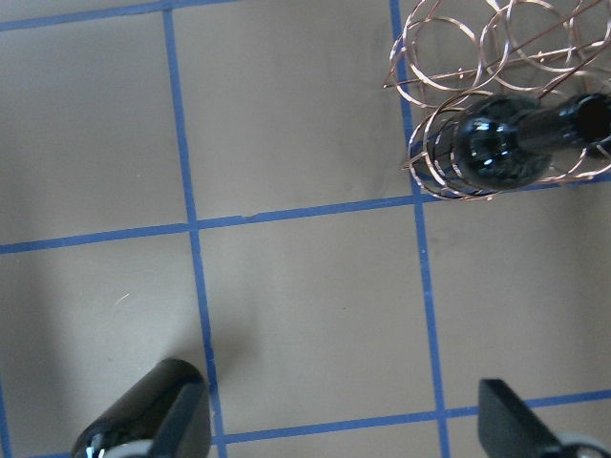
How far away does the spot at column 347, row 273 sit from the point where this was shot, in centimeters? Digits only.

48.0

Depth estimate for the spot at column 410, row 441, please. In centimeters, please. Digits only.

48.5

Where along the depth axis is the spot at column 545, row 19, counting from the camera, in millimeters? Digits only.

469

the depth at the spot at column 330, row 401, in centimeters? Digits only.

48.4

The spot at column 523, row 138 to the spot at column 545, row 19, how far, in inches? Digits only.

11.0

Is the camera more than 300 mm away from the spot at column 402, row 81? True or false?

true

